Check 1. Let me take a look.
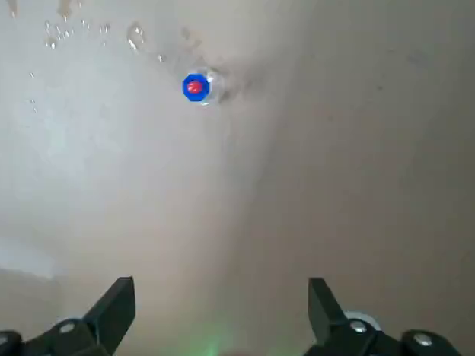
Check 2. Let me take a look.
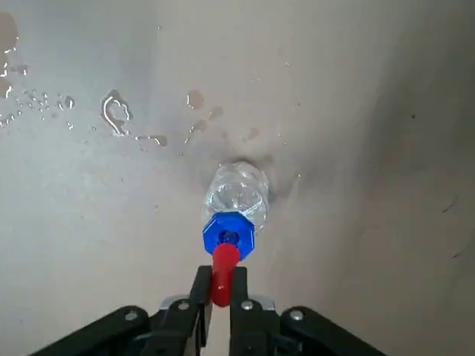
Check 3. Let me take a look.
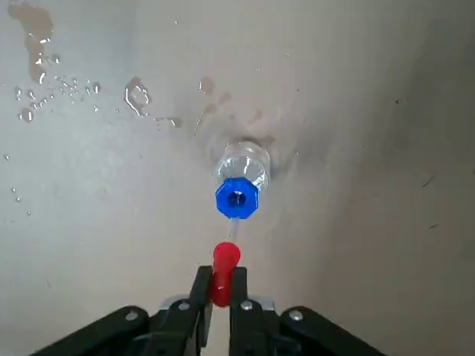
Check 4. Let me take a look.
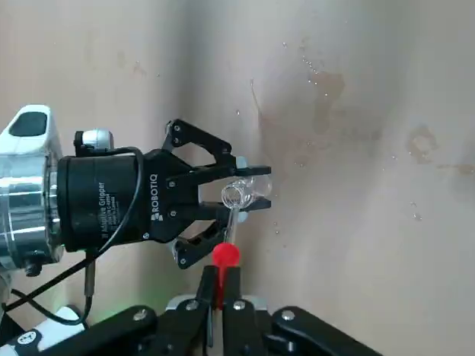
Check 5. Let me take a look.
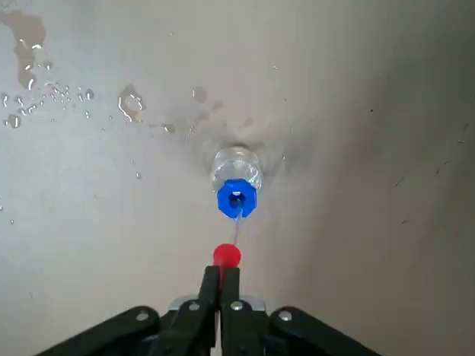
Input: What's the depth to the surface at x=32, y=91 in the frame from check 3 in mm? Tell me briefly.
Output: 342 mm.
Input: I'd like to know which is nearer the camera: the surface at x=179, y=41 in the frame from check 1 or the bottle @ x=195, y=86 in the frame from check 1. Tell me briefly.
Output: The bottle @ x=195, y=86 in the frame from check 1 is in front.
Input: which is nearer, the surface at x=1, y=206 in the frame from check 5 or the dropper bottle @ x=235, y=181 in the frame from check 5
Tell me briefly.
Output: I'd say the dropper bottle @ x=235, y=181 in the frame from check 5.
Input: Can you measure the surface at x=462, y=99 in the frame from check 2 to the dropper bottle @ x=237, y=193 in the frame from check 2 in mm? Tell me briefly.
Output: Around 217 mm.
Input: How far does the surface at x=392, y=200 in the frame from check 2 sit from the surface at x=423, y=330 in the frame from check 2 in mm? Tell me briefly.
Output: Around 169 mm.
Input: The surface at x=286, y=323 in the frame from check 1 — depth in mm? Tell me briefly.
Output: 612 mm from the camera.
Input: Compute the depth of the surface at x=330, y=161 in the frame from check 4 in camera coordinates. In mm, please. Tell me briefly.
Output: Its depth is about 391 mm.
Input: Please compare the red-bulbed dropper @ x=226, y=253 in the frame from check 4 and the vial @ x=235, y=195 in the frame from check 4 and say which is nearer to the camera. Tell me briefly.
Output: The red-bulbed dropper is the nearer one.
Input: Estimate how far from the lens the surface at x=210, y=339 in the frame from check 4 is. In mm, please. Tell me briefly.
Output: Roughly 120 mm.
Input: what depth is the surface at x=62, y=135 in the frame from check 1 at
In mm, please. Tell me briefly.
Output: Depth: 523 mm.
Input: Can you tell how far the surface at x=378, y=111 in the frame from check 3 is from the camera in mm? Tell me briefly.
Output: The depth is 311 mm.
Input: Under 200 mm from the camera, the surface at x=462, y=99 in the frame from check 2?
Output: No.
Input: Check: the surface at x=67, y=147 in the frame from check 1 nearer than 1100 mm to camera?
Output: Yes.
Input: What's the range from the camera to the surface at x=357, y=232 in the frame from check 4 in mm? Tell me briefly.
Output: I'd say 389 mm.
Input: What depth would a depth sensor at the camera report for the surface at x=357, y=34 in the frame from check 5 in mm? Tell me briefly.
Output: Close to 320 mm.
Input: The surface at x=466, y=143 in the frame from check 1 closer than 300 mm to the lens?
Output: No.
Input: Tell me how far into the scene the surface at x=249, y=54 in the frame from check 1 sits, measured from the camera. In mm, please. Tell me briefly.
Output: 464 mm, roughly.
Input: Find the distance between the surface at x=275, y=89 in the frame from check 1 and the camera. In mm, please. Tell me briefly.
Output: 478 mm, roughly.
